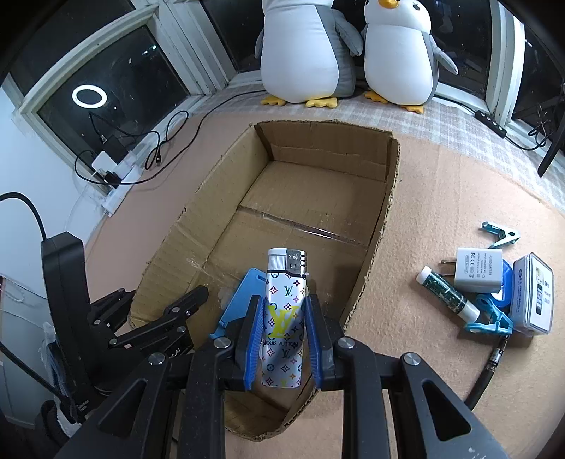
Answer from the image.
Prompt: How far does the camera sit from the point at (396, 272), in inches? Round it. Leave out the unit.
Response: 7

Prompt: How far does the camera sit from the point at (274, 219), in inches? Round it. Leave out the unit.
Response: 9

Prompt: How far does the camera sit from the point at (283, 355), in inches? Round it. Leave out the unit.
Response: 4

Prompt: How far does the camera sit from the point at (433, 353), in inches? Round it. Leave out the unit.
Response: 5

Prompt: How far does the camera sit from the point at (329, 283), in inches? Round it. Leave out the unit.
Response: 7

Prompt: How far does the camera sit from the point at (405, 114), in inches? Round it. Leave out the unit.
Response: 10

